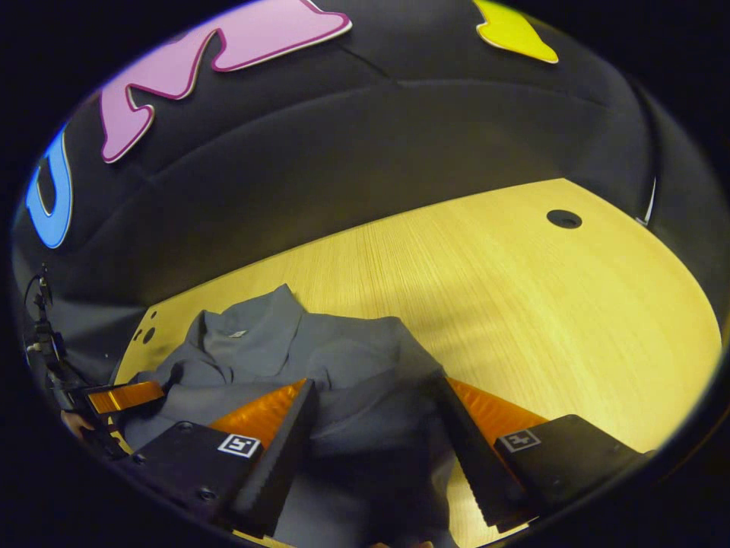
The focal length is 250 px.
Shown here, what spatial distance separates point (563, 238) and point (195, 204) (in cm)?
51.0

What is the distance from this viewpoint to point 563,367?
138mm

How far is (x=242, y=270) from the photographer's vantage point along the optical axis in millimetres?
418

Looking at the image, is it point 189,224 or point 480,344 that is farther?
point 189,224

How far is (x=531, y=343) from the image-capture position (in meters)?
0.17

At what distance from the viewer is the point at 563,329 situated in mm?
162

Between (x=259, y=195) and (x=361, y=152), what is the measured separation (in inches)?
5.97

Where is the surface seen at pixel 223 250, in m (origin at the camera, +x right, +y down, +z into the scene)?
(-0.241, -0.046, 0.366)

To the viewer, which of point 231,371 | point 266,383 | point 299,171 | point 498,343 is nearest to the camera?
point 498,343

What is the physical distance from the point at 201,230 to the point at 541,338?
0.46m

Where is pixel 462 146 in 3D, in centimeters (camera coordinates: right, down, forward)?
(13.8, -20.9, 28.7)

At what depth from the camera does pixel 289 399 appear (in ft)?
0.39

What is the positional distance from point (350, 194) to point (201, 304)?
0.37 m

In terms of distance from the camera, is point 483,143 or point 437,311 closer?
point 437,311

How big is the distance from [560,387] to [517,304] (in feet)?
0.34

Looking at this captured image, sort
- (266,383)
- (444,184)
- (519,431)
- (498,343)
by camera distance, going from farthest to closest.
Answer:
1. (444,184)
2. (266,383)
3. (498,343)
4. (519,431)

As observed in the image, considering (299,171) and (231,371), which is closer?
(231,371)

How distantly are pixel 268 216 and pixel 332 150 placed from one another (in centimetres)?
14.5

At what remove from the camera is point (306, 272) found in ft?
1.20

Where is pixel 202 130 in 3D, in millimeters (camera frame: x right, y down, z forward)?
(-197, -197, 195)

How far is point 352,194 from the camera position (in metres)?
0.33

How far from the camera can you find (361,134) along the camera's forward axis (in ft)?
0.84

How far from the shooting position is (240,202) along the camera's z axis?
0.982 feet
